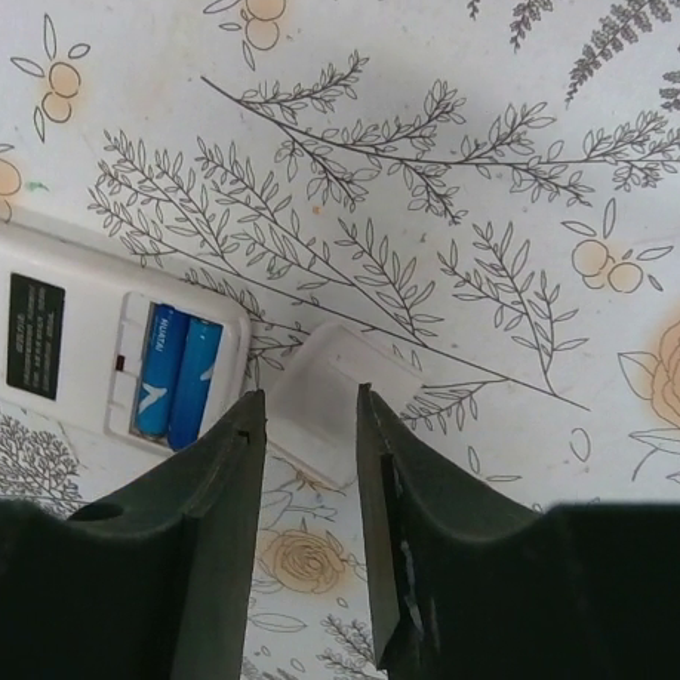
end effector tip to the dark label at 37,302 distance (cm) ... 8.4
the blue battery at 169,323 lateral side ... left
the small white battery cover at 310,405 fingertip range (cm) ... 3.0
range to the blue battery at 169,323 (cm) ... 16.3
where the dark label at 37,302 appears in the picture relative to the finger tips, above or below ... above
